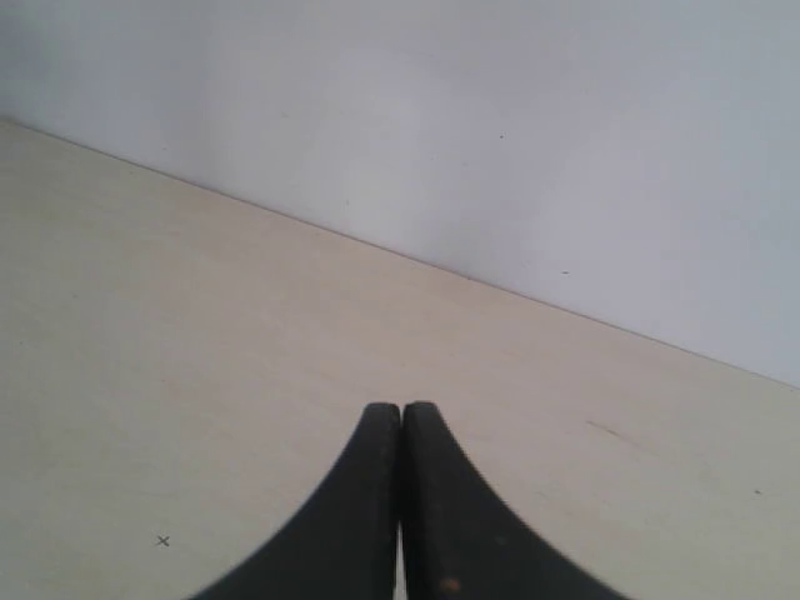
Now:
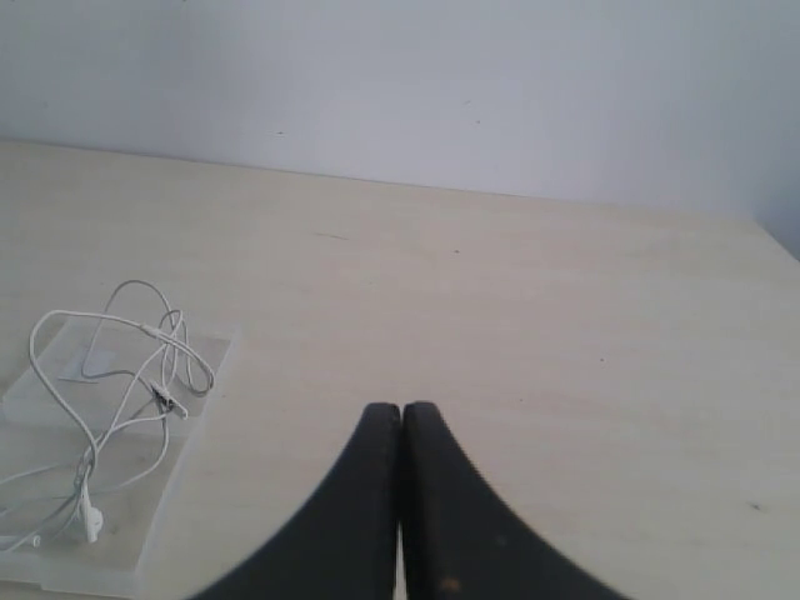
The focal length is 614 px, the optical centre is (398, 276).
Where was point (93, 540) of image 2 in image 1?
out of view
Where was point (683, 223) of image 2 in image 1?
out of view
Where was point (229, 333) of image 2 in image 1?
hidden
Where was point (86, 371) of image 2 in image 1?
hidden
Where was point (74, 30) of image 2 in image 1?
[387, 152]
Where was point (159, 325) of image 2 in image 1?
hidden
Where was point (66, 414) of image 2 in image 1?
out of view
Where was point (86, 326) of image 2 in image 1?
hidden
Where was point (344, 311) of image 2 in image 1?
[608, 565]
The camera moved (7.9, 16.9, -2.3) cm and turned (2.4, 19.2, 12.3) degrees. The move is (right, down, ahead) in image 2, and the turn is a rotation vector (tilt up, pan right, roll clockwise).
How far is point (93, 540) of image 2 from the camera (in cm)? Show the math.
Same point in image 1: out of view, so can't triangulate
Depth by eye ~ 28.7 cm
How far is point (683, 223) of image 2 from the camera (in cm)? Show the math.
Same point in image 1: out of view, so can't triangulate
Depth by eye ~ 68.9 cm
